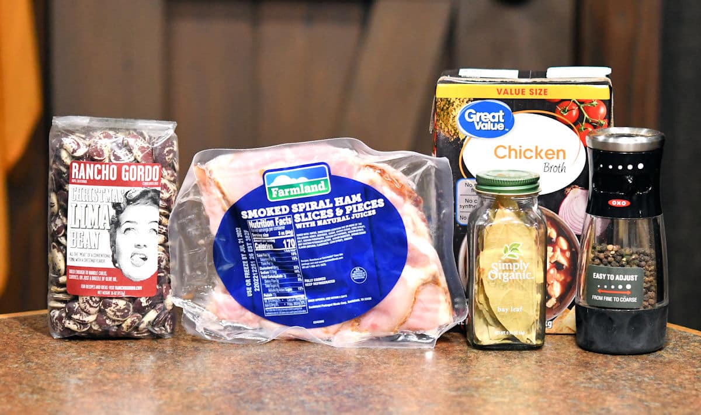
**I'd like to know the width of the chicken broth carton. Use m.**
0.110

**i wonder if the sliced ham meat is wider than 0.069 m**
yes

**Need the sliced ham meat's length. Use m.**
0.203

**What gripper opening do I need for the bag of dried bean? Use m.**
0.077

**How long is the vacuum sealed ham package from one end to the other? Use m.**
0.191

